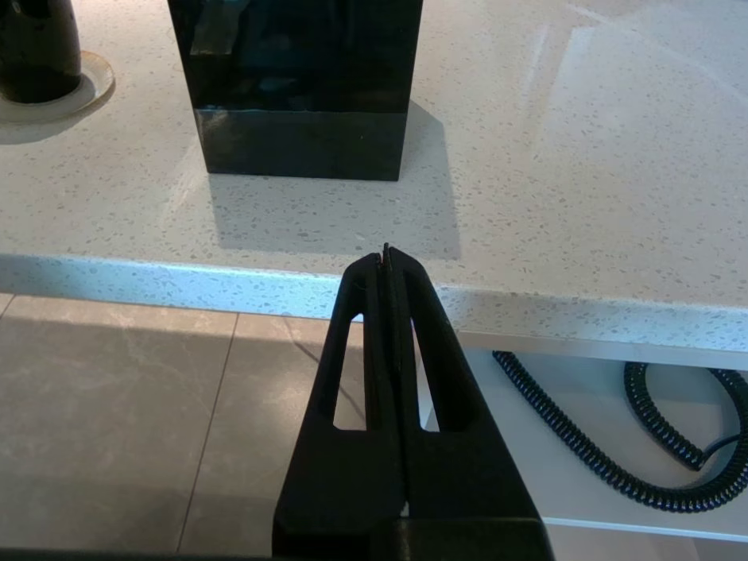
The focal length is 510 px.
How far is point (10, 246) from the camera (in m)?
0.30
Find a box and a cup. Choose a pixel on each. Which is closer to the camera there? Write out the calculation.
Box: at (300, 79), depth ≈ 27.5 cm
Cup: at (21, 44), depth ≈ 36.1 cm
Compare the depths: 27.5 < 36.1
Closer to the camera: box
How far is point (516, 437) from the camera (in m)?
0.65
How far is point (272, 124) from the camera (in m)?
0.30
